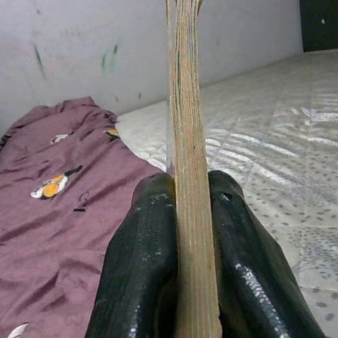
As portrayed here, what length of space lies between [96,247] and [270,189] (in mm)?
280

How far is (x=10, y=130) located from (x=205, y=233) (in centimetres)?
133.0

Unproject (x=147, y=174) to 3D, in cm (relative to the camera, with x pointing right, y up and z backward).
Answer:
(-4.5, -1.1, -59.4)

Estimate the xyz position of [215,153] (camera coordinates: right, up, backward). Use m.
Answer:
(0.106, 0.036, -0.656)

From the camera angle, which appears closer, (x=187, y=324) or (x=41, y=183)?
(x=187, y=324)

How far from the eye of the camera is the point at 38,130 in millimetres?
1128

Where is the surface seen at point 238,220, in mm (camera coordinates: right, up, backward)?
(16, -12, -66)

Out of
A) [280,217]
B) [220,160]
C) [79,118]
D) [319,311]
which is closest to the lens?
[319,311]

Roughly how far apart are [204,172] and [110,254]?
0.105 feet

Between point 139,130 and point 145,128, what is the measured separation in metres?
0.022

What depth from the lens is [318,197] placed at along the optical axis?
0.407 m

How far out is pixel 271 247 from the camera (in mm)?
63

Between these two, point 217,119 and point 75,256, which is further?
point 217,119

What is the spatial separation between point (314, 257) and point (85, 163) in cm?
57.5

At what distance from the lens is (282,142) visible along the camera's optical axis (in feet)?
2.023

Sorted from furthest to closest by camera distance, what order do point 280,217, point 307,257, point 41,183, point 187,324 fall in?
point 41,183
point 280,217
point 307,257
point 187,324

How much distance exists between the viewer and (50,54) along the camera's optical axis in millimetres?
1252

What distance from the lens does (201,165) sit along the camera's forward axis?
0.078 meters

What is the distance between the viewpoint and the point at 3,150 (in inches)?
41.06

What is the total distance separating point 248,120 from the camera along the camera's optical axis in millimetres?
807

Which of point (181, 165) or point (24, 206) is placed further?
point (24, 206)

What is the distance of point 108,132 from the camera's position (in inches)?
36.54
